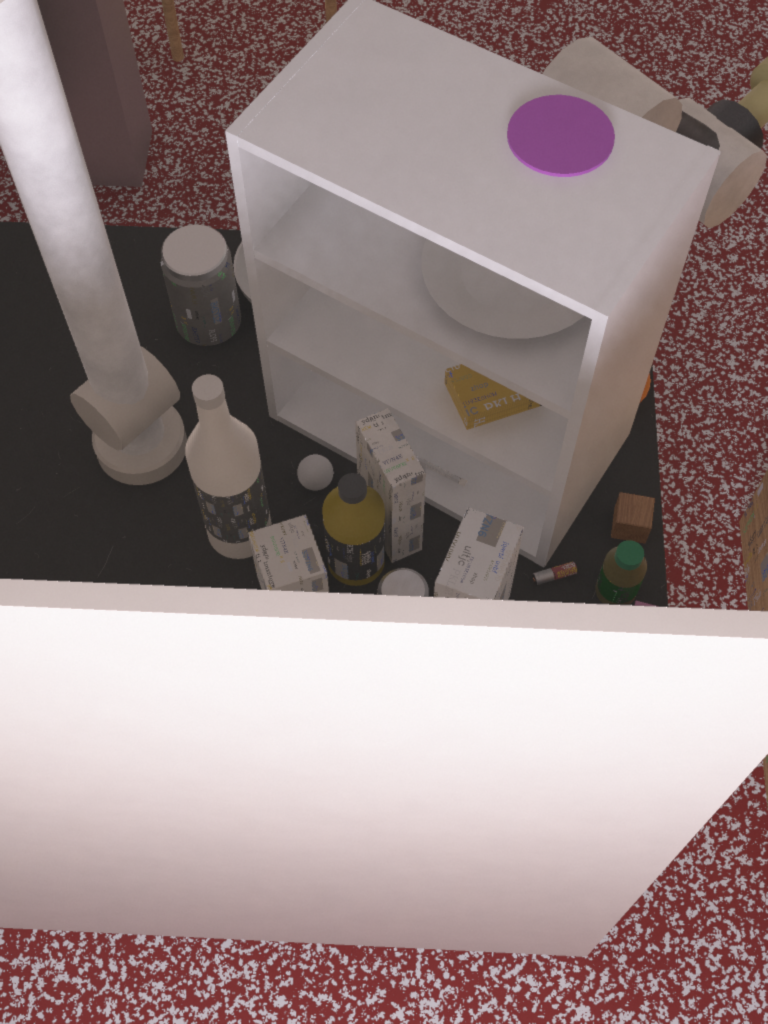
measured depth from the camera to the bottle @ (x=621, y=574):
1.36 m.
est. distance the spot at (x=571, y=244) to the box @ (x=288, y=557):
0.46 m.
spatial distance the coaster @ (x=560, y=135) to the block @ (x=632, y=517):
0.48 m.
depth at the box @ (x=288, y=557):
1.33 m.
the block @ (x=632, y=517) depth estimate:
1.43 m.
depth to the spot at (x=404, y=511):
1.35 m.
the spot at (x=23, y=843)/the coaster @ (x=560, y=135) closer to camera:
The coaster @ (x=560, y=135).
